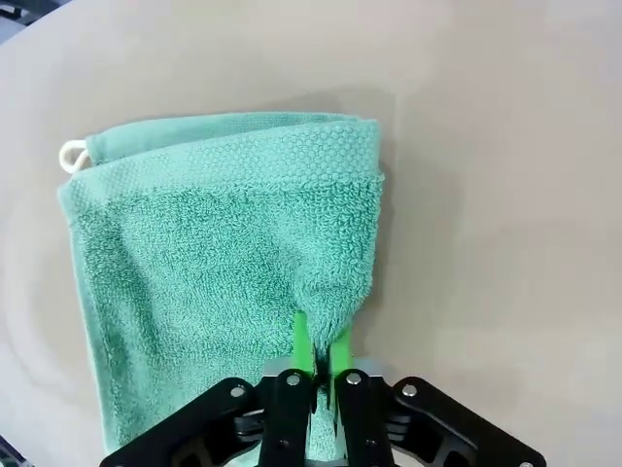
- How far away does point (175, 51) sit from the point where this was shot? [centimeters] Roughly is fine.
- 16 centimeters
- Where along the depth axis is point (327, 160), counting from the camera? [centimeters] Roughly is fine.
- 12 centimeters
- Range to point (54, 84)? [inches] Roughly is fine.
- 7 inches
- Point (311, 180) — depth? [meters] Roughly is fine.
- 0.12 meters
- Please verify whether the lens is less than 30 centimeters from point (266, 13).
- yes
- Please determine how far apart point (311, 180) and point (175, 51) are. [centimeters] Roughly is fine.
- 11 centimeters
